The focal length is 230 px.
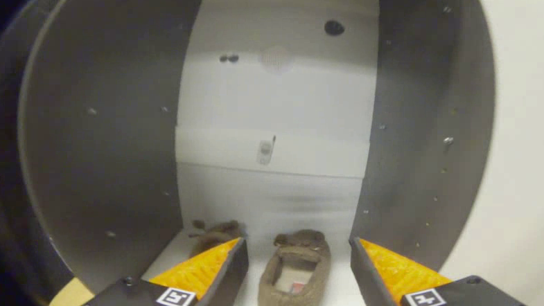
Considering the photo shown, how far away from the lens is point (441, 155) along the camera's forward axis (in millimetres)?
153

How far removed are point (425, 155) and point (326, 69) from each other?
0.773ft

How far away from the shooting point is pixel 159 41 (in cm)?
26.5

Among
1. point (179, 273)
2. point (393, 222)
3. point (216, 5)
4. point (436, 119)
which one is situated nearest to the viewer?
point (179, 273)

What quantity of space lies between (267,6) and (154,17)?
0.674 feet

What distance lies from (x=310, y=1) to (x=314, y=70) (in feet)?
0.55

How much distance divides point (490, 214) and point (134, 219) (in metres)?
0.38

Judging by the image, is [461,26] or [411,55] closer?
[461,26]

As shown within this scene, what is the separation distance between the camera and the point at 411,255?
168 mm

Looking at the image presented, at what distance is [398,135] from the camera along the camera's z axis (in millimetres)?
243

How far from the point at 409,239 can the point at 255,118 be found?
0.29 metres

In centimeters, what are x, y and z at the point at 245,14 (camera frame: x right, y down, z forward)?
(-6.0, -28.4, 33.5)

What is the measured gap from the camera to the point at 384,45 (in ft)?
0.96

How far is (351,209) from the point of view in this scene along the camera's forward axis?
0.37m

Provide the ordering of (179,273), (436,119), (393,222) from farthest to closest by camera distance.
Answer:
(393,222), (436,119), (179,273)

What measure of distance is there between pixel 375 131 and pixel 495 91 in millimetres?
240

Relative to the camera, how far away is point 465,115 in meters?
0.12

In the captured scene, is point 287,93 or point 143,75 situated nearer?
point 143,75

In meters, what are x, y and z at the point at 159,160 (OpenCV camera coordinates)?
(-0.180, 0.014, 0.332)

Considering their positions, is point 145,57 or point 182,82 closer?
point 145,57

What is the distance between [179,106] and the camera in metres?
0.37

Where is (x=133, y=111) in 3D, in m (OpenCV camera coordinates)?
(-0.183, -0.061, 0.251)

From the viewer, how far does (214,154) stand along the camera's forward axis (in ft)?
1.24
